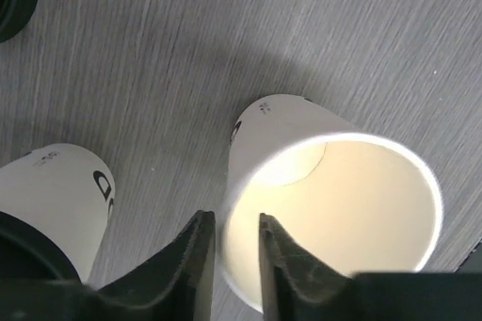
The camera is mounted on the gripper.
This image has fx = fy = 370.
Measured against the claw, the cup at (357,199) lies right.
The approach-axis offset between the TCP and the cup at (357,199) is 1.3in.
